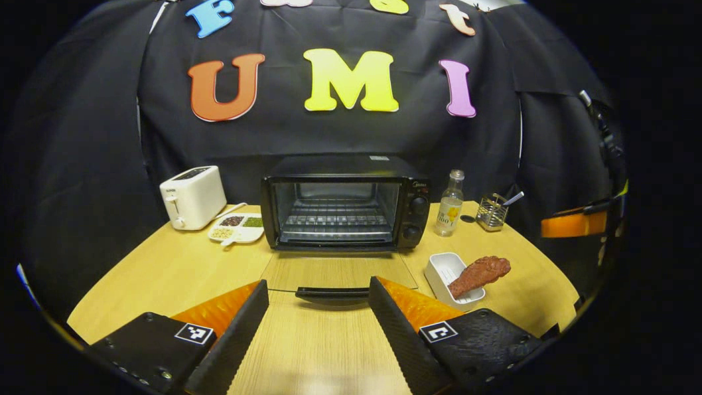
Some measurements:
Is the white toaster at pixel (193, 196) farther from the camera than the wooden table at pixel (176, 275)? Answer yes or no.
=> yes
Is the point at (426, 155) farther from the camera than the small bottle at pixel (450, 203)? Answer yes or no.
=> yes
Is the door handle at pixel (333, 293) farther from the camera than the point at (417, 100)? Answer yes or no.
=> no
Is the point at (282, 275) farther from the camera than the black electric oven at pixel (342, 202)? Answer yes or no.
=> no
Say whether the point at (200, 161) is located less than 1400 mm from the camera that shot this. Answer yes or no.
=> yes
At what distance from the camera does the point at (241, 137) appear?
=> 0.615 m
